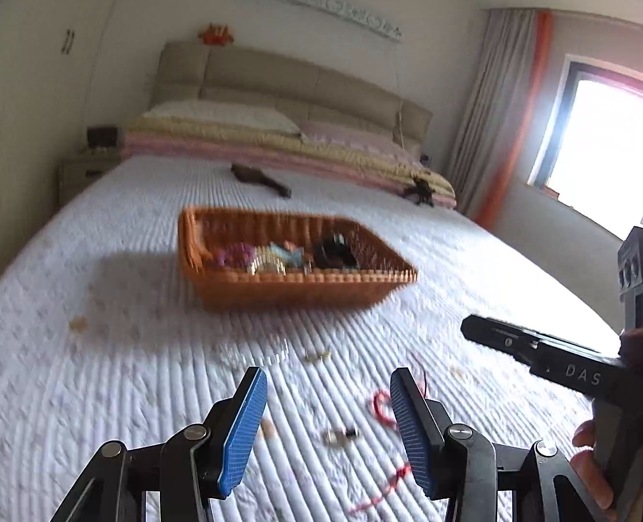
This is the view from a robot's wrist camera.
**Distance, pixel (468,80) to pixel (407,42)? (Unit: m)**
0.69 m

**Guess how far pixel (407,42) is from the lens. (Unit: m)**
1.77 m

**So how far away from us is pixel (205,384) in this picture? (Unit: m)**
0.22 m

